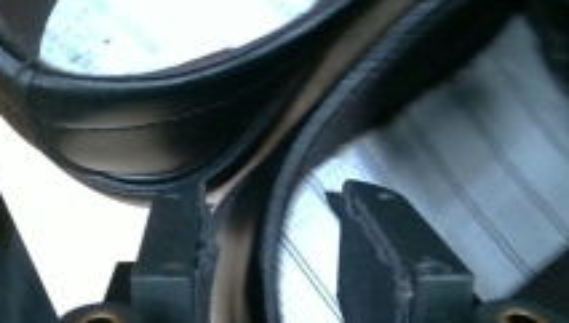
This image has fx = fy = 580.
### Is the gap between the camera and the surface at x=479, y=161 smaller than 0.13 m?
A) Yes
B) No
B)

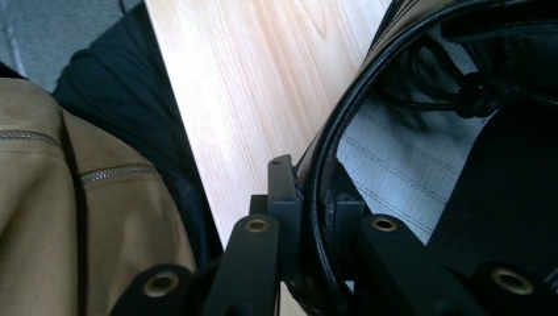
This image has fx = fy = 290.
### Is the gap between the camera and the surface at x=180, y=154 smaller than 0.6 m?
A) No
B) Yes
B)

